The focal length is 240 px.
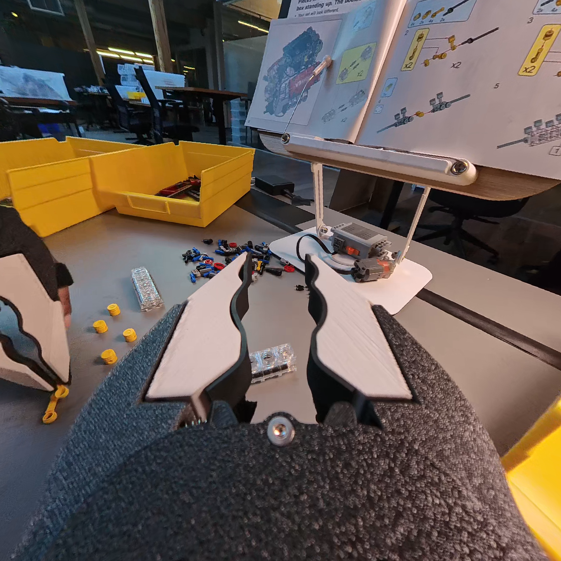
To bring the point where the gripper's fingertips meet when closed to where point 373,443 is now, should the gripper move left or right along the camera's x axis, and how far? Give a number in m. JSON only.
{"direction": "right", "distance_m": 0.020}

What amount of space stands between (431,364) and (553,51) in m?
0.271

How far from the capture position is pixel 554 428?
9.8cm

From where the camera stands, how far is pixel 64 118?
1.926 meters

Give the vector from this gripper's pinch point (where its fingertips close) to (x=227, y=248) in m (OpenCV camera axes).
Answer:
(-0.085, -0.037, 0.229)

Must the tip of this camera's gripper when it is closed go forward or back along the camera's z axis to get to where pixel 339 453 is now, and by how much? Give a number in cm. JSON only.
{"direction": "back", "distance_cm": 10.4}

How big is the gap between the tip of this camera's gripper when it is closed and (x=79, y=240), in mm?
398

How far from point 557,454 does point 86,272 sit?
0.504 meters

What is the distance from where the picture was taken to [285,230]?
0.461 meters

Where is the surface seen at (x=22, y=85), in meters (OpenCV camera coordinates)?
(-2.041, -1.542, 1.863)

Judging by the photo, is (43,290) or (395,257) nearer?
(43,290)

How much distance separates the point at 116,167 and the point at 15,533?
0.513 meters

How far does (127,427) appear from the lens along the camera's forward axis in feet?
0.184

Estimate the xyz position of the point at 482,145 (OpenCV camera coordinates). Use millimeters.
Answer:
(171, -114, 199)

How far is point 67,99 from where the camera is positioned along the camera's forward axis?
6.621 feet

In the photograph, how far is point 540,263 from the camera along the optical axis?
6.154 ft

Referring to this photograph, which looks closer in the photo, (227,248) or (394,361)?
(394,361)

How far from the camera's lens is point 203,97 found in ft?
10.038

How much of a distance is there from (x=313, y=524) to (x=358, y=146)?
11.11 inches

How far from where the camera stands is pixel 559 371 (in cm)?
23.6

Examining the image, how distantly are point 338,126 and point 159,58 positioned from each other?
5.933m

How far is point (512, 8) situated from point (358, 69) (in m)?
0.117

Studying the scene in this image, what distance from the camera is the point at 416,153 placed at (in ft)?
0.730

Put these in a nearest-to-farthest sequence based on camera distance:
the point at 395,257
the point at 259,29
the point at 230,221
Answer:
the point at 395,257, the point at 230,221, the point at 259,29

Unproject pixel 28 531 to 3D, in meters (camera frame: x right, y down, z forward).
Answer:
(-0.133, 0.133, 0.124)

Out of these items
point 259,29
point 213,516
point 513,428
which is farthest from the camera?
point 259,29

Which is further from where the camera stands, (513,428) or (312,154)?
(312,154)
